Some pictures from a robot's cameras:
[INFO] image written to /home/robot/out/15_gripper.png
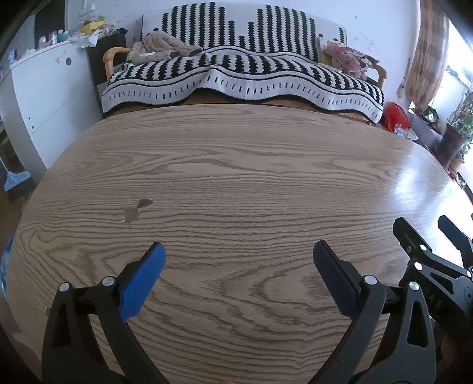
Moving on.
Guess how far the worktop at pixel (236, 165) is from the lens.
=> 24.1 centimeters.
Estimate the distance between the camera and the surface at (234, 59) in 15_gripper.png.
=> 70.3 centimeters.
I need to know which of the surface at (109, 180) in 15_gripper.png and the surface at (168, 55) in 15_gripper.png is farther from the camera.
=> The surface at (168, 55) in 15_gripper.png.
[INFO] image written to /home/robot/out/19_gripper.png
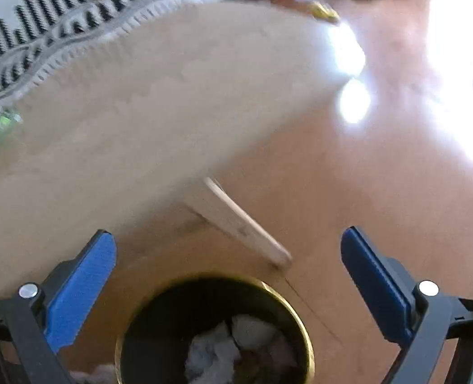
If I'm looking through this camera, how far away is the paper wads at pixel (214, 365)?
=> 43.6 centimeters.
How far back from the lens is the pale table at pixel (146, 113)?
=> 28.9 centimeters.
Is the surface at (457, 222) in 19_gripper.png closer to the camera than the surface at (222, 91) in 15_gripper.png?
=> Yes.
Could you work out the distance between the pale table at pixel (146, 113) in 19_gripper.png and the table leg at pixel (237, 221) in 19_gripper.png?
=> 22.2 centimeters.
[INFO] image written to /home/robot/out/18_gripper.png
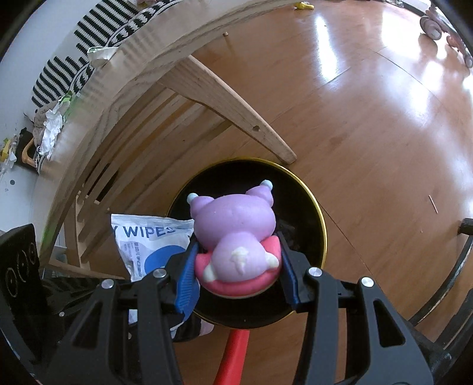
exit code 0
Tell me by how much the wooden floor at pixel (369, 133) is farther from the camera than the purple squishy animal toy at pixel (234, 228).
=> 38.4 centimeters.
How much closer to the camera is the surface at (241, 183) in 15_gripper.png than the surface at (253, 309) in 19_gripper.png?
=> 20.9 centimeters.
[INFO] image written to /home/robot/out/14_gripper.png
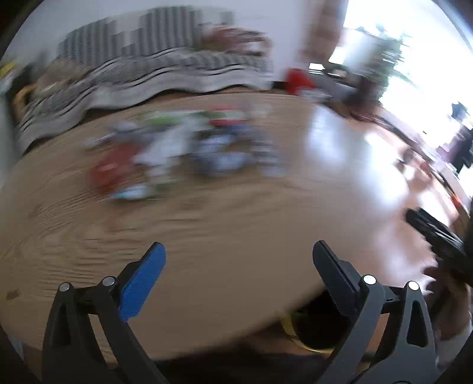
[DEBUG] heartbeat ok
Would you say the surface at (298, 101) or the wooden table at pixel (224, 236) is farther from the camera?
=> The surface at (298, 101).
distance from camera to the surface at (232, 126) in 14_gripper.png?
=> 30.9 centimeters.
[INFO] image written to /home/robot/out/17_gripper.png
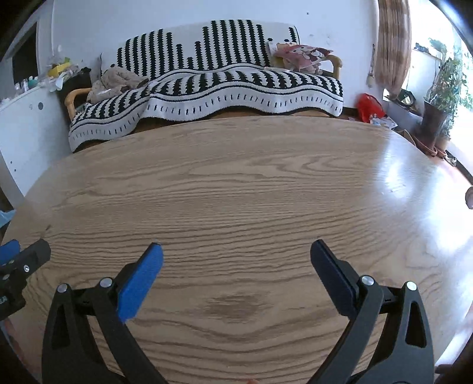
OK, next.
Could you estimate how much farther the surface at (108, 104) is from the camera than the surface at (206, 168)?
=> 43.7 centimeters.
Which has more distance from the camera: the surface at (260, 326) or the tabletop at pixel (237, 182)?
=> The tabletop at pixel (237, 182).
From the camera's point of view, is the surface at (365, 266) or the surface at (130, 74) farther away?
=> The surface at (130, 74).
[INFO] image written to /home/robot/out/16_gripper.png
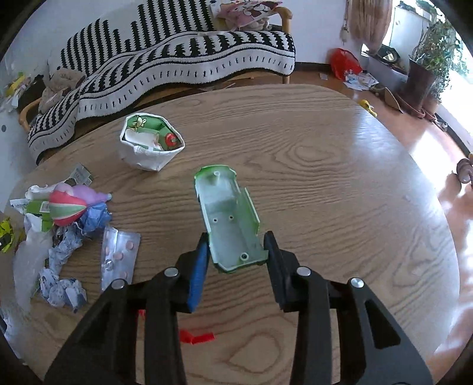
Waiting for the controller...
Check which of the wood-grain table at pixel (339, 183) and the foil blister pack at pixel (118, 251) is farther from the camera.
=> The wood-grain table.
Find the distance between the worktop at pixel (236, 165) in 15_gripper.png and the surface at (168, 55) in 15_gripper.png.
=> 94.5 centimeters.
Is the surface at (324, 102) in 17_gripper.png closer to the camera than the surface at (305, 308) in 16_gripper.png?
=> No.
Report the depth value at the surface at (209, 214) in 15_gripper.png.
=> 18.9 centimeters.
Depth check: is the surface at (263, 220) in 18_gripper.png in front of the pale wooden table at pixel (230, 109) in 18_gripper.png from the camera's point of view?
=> Yes.
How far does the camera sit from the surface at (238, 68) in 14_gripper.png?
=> 90.4 centimeters.
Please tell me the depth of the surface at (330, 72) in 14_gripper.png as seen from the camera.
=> 197.3 centimeters.
